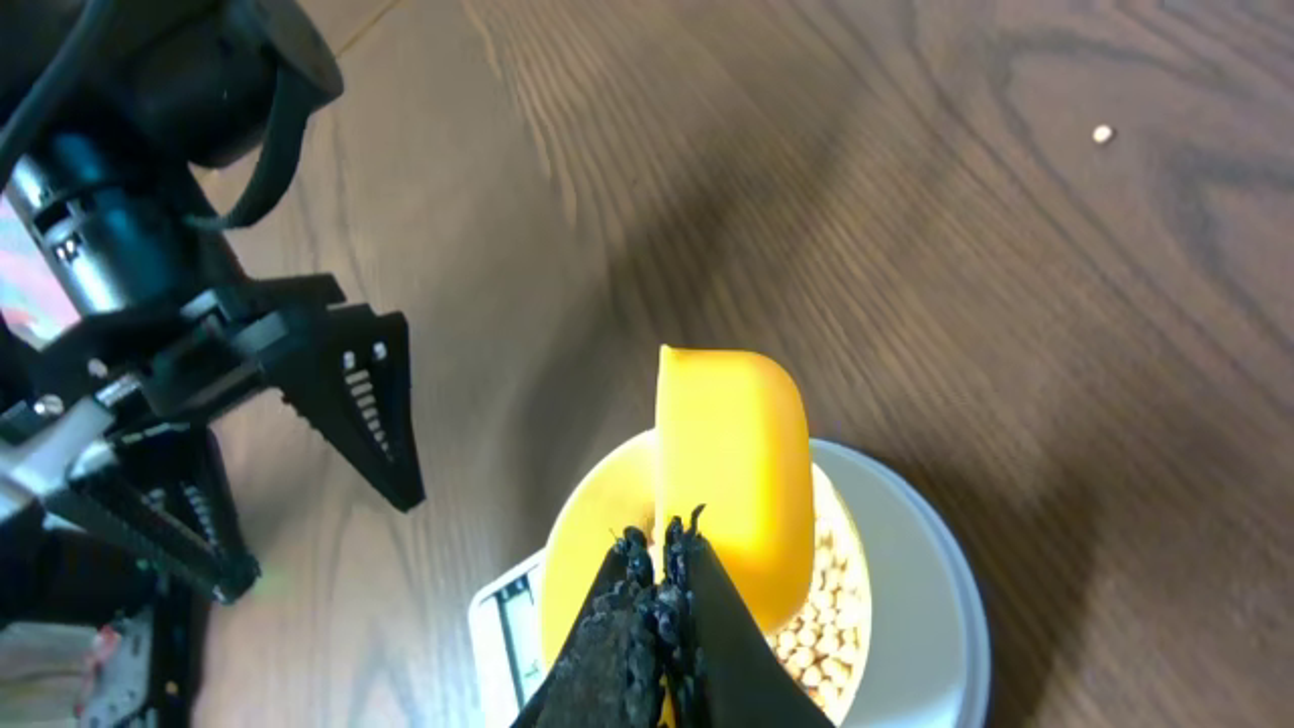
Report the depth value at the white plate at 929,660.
8.3 in
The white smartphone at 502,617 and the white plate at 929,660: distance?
7.9 in
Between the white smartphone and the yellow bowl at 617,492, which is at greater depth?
The white smartphone
